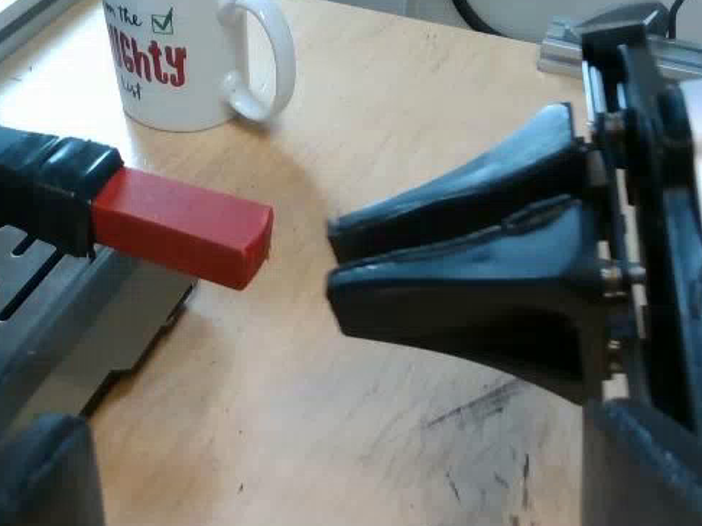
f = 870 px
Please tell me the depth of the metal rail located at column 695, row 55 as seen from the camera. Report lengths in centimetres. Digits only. 56.7
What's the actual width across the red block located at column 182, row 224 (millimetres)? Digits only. 24
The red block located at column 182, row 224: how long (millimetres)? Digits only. 49
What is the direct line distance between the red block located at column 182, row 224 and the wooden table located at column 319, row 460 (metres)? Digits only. 0.161
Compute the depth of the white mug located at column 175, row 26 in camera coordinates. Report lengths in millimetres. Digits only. 473
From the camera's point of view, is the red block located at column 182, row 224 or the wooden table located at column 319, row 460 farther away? wooden table
